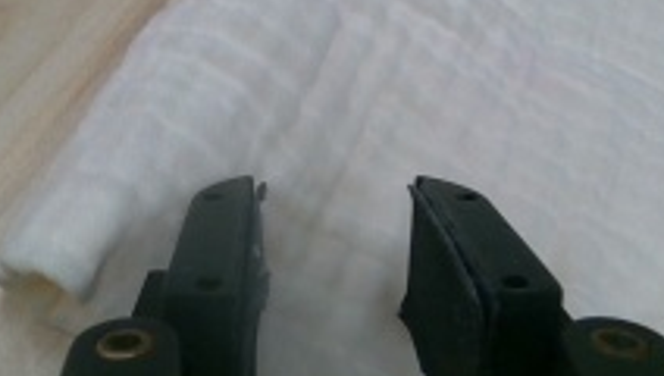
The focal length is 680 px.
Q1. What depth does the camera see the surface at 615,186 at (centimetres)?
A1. Looks like 15.0 cm.

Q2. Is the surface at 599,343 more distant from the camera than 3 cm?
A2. yes

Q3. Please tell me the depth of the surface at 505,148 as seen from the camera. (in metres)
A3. It's about 0.144 m away.

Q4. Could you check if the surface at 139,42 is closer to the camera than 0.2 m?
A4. yes

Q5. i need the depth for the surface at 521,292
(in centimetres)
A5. About 7.4 cm.

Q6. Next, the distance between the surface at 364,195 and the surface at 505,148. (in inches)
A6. approx 1.6 in

